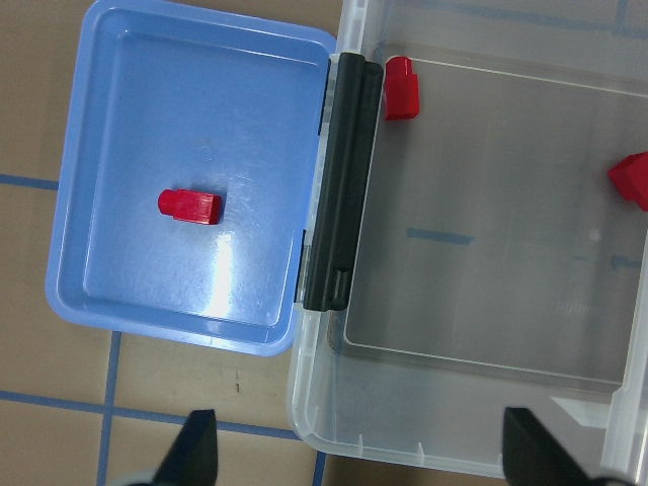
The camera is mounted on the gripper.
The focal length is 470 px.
Before approaching the blue tray near (194, 98), how far must I move horizontally and vertically to be lined up? In cm, please. Positive means right and up.
[-15.1, +17.6]
How far does the camera sit from the blue tray near (194, 98)? In cm, please.
49.4
